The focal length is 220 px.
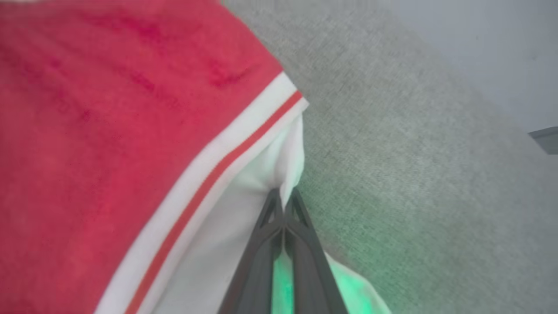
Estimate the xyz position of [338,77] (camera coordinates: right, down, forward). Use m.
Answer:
(0.037, -0.048, 0.132)

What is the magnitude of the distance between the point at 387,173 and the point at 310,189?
0.05 metres

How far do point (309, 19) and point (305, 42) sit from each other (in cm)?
1.7

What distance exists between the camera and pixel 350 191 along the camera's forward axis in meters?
0.12

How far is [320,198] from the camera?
118 mm

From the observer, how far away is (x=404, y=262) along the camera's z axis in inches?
4.84

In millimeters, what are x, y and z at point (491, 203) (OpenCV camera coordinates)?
(138, 31, 133)

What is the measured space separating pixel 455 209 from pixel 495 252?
0.129ft

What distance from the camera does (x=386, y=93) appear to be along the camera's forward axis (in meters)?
0.14

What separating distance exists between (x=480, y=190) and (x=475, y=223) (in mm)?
21

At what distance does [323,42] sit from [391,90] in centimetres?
5.3

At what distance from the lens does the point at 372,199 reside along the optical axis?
0.12m

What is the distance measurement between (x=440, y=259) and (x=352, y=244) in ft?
0.19

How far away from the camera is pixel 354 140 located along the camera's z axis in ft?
0.42

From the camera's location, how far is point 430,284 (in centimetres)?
12.2

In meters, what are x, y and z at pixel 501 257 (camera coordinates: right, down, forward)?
(0.143, 0.065, 0.129)

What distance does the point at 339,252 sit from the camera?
0.12 metres

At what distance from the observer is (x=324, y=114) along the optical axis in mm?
127
